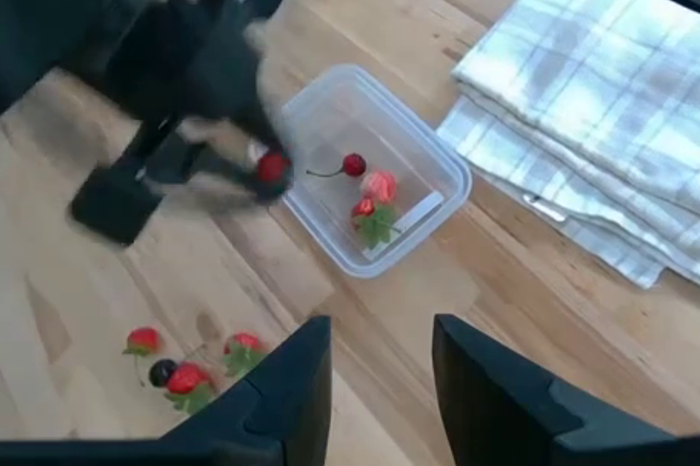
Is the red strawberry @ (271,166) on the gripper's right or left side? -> left
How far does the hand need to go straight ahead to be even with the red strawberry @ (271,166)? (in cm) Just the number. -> 23.5
